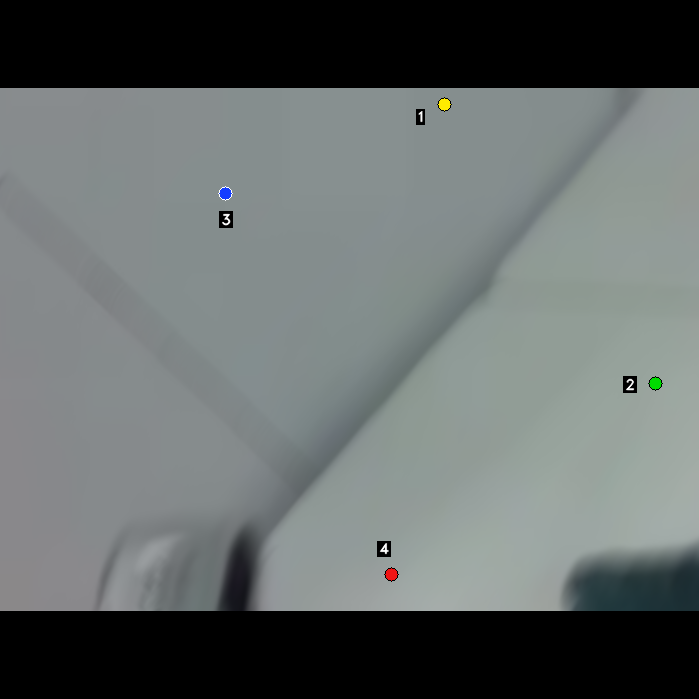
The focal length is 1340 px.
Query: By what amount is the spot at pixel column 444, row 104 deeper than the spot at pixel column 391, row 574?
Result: 8.0 in
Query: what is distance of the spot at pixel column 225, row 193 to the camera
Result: 37.1 in
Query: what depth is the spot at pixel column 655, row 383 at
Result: 28.7 in
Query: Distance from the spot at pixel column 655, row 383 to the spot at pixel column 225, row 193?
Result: 14.0 in
